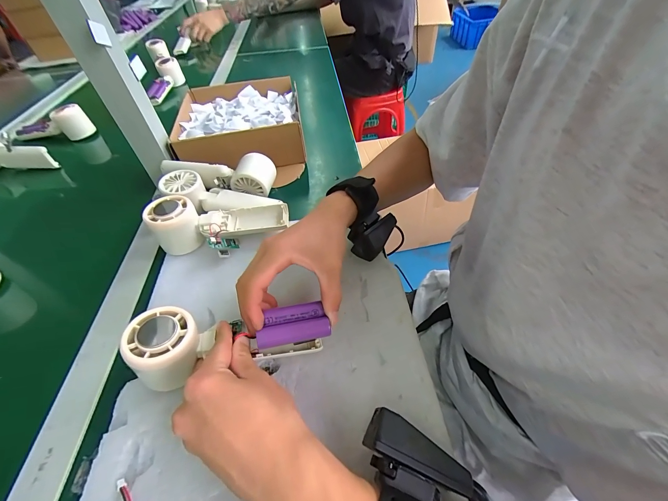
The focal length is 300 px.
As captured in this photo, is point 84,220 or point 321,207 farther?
point 84,220

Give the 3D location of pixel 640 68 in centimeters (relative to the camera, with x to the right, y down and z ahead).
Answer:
(16.4, -9.7, 15.9)

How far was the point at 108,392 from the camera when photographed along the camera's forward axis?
27.7cm

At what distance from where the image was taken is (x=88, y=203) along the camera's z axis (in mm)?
641

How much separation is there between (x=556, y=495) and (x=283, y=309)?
31.6cm

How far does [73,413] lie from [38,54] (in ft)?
4.44

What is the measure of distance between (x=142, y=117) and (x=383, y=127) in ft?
5.37

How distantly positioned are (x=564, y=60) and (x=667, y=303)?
16.2cm

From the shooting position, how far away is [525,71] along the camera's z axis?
0.741 feet

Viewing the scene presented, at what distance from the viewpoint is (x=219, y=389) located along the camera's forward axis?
0.19 m

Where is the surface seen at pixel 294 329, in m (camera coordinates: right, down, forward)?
(-0.036, 0.071, 0.267)

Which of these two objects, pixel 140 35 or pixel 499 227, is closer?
pixel 499 227

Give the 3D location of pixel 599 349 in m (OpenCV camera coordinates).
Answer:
(0.157, 0.058, 0.176)

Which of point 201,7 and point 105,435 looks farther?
point 201,7

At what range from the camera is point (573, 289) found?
196mm

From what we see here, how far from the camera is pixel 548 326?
20.8 centimetres

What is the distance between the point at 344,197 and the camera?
0.32 metres

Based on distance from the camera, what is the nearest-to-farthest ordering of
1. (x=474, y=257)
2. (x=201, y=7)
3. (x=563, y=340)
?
1. (x=563, y=340)
2. (x=474, y=257)
3. (x=201, y=7)

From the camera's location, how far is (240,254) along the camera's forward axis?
36.5 cm

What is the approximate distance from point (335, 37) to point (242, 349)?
5.287ft

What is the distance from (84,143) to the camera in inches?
25.29

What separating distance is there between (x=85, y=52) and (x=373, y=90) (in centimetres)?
121.7

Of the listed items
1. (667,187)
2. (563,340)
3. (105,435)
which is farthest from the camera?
(105,435)
